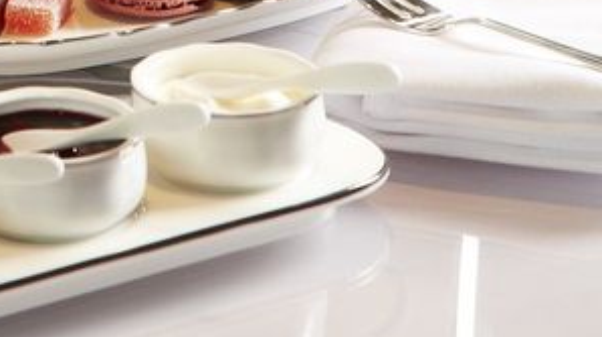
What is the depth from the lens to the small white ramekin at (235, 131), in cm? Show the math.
Edge pixels: (133, 99), (324, 99)
True size across the line of sight ≈ 6.5 cm
Apparent size = 324 - 133 = 191 px
Focal length ≈ 6050 px
Distance = focal length * true size / apparent size = 6050 * 6.5 / 191 = 205.9 cm
